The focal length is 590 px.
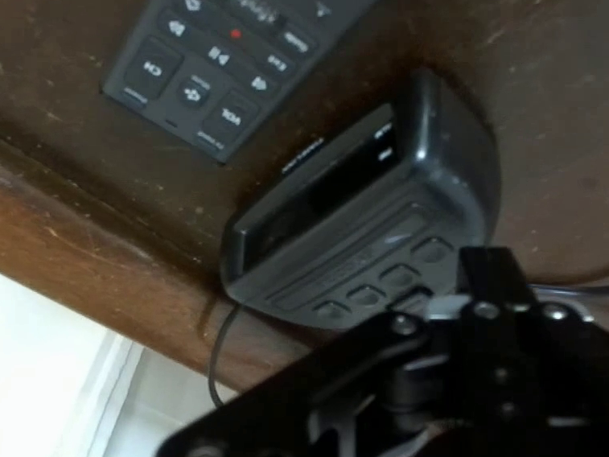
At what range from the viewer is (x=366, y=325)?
0.120 meters

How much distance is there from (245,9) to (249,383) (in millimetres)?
178

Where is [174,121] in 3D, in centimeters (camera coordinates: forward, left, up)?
(18.4, 3.9, 3.3)

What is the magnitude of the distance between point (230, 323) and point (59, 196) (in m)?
0.086

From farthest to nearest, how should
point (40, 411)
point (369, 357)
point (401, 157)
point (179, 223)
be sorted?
point (40, 411)
point (179, 223)
point (401, 157)
point (369, 357)

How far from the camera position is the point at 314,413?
9.5 cm

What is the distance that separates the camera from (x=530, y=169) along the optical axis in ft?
0.655

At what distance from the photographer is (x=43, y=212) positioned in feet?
0.751

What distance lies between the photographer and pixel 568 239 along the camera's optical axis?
0.221 metres

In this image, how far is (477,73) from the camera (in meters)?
0.175

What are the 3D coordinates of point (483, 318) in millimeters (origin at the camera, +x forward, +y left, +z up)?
(121, -37, -19)

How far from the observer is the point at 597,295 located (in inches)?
9.47

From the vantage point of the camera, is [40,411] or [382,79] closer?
[382,79]

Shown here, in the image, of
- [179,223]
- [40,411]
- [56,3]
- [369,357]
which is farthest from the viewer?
[40,411]

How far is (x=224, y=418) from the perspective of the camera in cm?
9.5

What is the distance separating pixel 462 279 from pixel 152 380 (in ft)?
5.089

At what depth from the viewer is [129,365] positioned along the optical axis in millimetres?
1478

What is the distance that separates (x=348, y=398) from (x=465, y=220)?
0.081 meters

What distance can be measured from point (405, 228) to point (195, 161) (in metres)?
0.087

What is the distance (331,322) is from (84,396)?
1320 millimetres

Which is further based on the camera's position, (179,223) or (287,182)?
(179,223)

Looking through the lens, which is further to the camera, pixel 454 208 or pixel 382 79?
pixel 382 79

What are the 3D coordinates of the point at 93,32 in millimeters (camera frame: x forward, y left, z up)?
(186, 63, 59)
